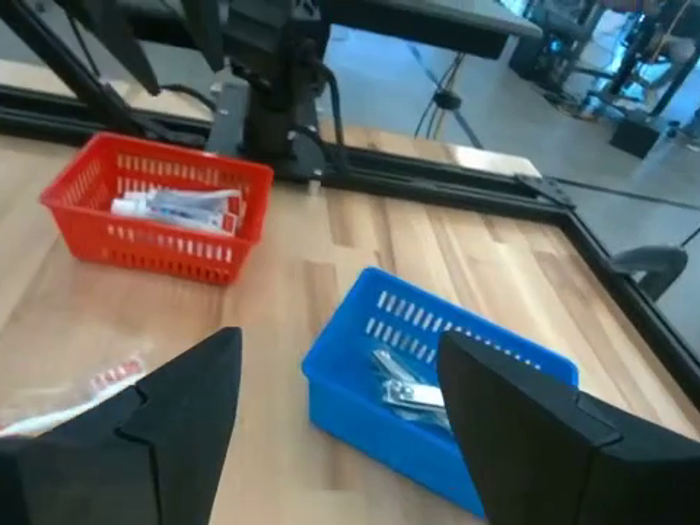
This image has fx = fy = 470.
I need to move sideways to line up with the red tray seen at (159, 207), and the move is 131 mm to the left.
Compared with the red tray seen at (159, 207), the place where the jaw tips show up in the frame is lower.
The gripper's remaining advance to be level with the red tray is 279 mm.
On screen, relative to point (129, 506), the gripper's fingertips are higher.
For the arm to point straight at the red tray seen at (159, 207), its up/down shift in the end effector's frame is 37 mm down.
